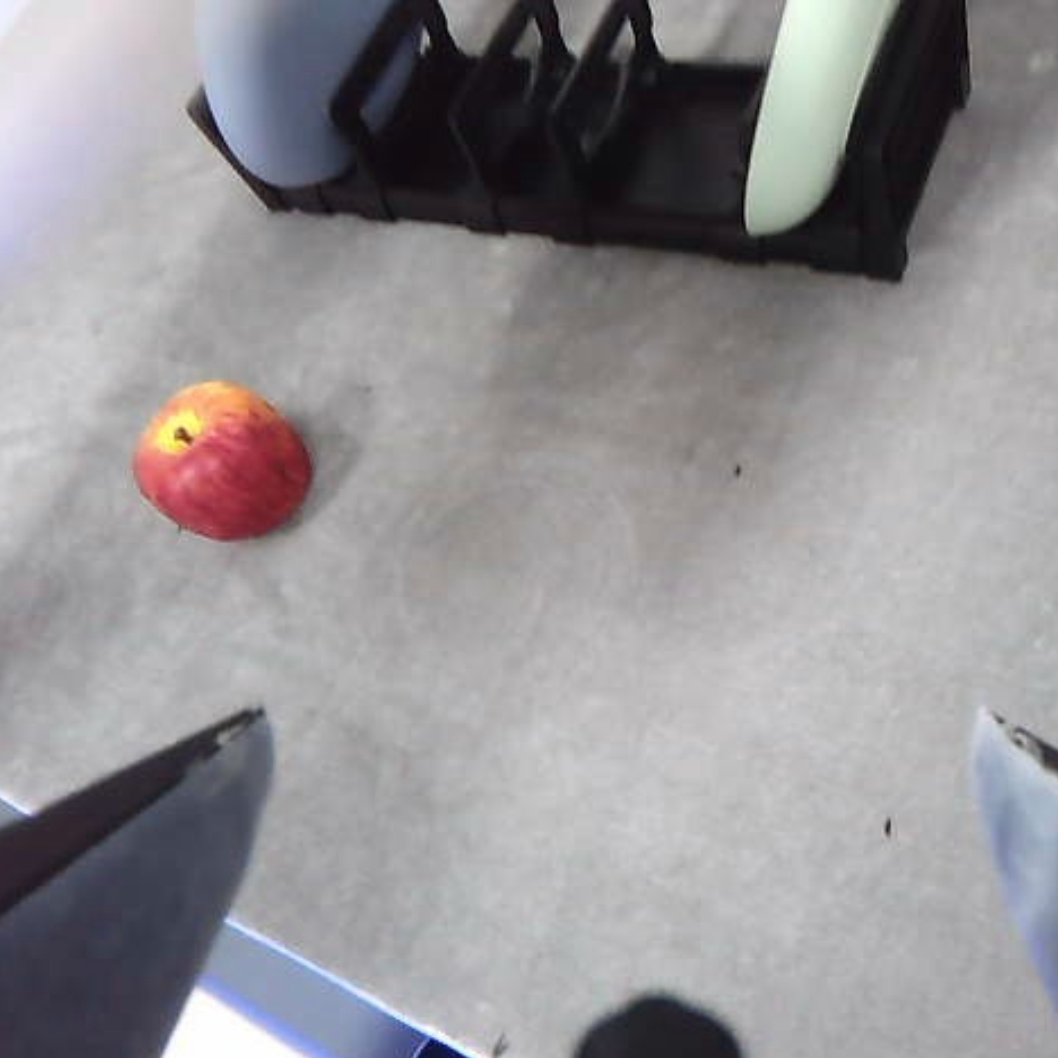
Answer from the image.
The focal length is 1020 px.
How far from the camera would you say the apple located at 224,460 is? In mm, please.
468 millimeters

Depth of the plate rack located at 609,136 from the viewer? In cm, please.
53.4 centimeters

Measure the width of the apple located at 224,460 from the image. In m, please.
0.078 meters

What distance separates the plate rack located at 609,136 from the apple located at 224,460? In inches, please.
10.0 inches

